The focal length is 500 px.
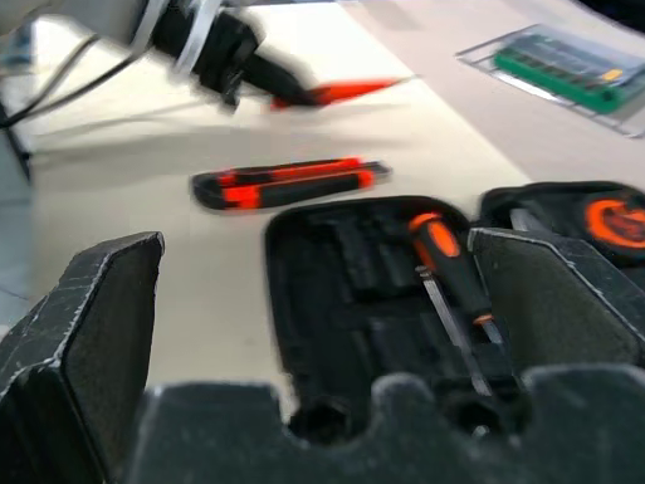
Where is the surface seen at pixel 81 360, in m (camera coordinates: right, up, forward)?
(-0.030, -0.015, 0.059)

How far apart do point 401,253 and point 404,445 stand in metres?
0.271

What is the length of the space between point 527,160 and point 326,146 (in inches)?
6.93

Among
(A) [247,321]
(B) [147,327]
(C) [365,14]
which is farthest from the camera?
(C) [365,14]

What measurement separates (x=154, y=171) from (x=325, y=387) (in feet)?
0.721

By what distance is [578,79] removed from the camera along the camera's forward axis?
0.516 m

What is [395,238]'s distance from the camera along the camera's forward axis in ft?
1.049

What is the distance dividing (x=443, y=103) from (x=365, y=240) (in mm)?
255

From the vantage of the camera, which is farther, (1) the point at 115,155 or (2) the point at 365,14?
(2) the point at 365,14

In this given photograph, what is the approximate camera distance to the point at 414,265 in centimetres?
30.7

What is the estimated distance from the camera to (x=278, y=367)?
26.2 cm

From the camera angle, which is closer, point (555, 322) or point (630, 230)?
point (555, 322)

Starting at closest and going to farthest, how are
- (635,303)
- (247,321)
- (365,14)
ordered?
(635,303) < (247,321) < (365,14)

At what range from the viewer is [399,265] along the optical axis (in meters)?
0.305

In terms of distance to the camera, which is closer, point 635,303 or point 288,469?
point 288,469

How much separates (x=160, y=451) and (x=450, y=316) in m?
0.252

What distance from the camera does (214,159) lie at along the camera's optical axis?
389 millimetres

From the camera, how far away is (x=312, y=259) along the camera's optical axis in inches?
12.01

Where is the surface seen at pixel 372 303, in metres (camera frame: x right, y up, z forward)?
(0.029, -0.035, 0.287)

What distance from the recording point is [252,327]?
27.8 centimetres

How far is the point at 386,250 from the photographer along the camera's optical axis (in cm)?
31.2

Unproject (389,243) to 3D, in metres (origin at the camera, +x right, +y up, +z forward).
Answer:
(0.042, 0.000, 0.316)

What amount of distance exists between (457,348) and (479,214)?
0.379ft
